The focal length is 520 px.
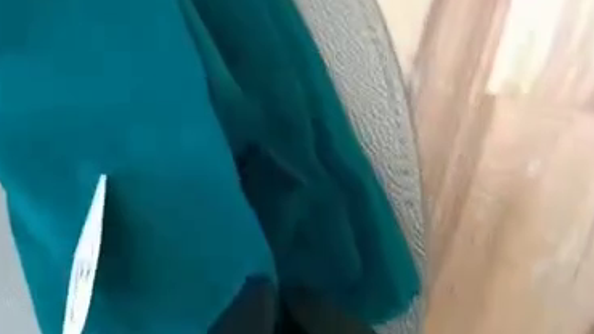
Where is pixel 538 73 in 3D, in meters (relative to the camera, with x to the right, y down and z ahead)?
(0.059, -0.023, 0.139)

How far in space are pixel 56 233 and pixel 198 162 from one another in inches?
2.12

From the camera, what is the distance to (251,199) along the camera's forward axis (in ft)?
0.453

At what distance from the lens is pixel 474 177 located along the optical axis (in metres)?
0.140

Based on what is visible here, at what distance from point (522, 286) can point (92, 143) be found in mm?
123

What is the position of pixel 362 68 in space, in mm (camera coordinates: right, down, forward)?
(17, -26, 148)

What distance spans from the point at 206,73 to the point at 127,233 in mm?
51

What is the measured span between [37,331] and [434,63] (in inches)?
6.17

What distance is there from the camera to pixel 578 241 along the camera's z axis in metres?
0.131

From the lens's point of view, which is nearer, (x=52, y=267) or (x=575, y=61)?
(x=575, y=61)

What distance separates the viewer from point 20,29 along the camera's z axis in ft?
0.524

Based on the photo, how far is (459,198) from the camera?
0.459 feet

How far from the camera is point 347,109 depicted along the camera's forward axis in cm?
14.6

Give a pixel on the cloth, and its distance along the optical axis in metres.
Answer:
(185,164), 0.142 metres

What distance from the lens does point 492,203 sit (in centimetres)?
13.8

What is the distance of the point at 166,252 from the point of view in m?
0.142
